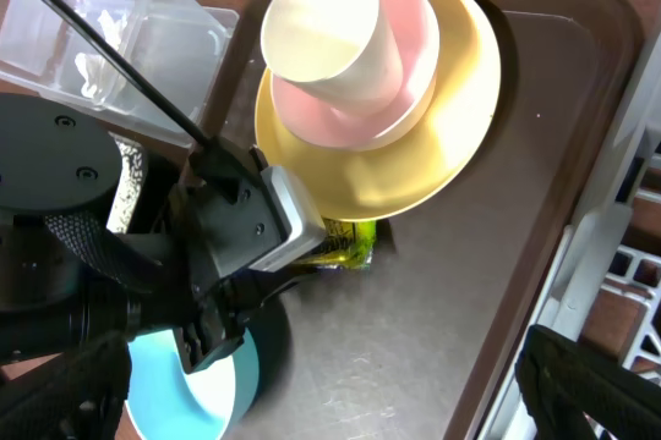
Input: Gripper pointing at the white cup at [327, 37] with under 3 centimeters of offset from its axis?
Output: no
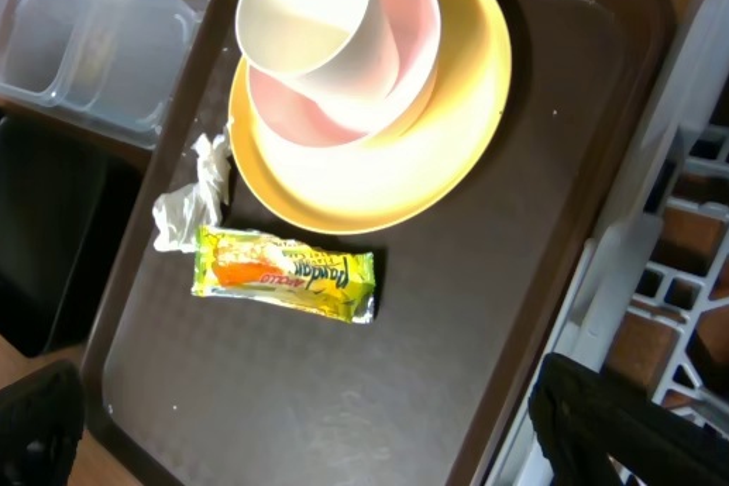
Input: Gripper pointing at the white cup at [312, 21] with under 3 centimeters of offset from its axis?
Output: no
